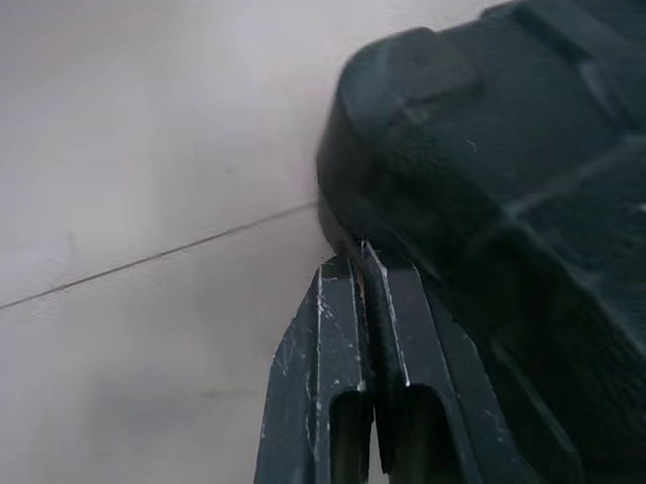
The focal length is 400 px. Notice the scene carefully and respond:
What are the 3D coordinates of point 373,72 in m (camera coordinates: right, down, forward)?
(0.011, -0.036, 0.083)

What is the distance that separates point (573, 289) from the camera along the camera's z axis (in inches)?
2.47

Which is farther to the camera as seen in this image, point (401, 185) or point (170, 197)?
point (170, 197)

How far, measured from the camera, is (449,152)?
72 mm

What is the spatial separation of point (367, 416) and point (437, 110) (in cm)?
5.6

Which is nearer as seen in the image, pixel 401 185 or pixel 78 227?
pixel 401 185

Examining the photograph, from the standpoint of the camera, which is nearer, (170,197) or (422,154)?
(422,154)

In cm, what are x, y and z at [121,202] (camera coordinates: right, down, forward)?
(-6.4, -1.3, 12.5)

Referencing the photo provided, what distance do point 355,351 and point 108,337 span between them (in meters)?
0.076

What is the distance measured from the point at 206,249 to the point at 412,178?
0.069 meters

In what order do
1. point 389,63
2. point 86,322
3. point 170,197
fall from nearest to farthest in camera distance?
point 389,63
point 86,322
point 170,197

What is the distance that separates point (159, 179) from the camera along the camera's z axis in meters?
0.130

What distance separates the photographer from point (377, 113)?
3.14 inches

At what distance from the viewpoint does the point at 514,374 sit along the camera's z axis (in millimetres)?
75

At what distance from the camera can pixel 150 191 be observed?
0.128 meters

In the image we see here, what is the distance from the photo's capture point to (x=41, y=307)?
10.8cm

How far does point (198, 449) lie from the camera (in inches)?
3.62

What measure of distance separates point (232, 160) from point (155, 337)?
0.207ft

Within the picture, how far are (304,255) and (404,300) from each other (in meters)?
0.056

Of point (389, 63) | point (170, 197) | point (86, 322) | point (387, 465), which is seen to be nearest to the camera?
point (387, 465)

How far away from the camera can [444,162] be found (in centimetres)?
7.2

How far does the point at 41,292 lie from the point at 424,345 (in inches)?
4.15

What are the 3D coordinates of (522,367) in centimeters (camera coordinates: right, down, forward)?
(3.7, 2.4, 7.4)
